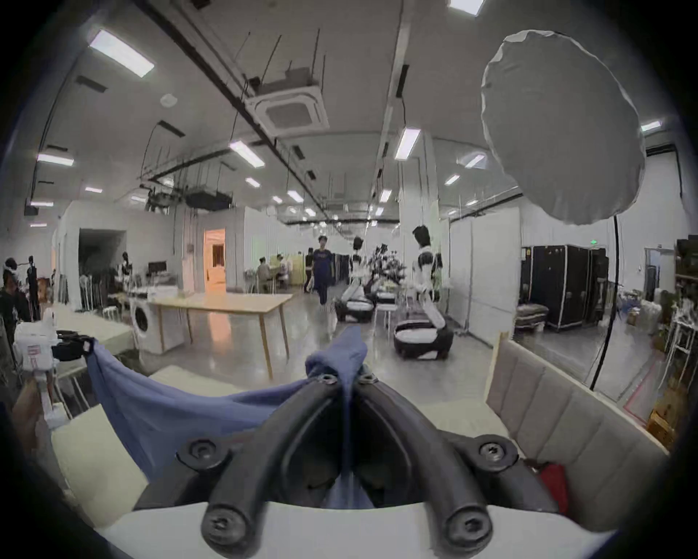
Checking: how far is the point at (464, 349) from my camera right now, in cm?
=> about 235.5 centimeters
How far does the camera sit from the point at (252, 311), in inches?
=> about 64.9 inches
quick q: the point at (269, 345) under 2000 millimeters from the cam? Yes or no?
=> no
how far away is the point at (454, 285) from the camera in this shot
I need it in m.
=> about 3.343 meters
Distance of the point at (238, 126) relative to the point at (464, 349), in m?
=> about 6.654 meters
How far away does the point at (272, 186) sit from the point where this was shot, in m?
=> about 7.815 meters
